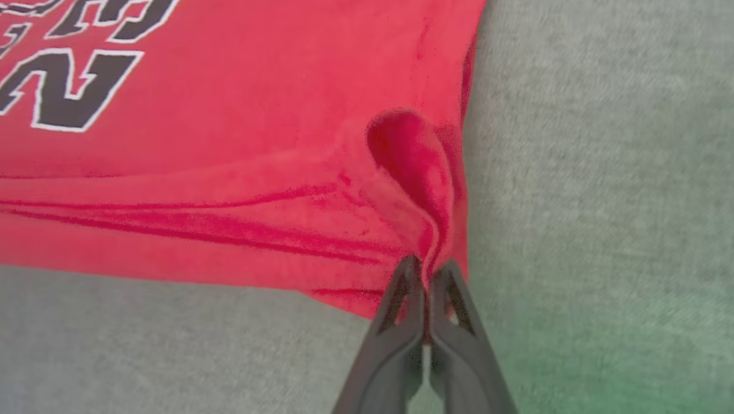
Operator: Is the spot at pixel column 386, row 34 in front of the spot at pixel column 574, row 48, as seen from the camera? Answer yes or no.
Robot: No.
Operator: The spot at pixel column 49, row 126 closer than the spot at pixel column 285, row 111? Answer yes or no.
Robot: No.
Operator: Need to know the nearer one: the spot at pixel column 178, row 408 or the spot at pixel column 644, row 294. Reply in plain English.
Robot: Of the spot at pixel column 644, row 294 and the spot at pixel column 178, row 408, the one nearer the lens is the spot at pixel column 644, row 294.
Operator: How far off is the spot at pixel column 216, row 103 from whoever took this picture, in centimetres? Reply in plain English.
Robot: In camera coordinates, the spot at pixel column 216, row 103 has a depth of 16.8 centimeters.
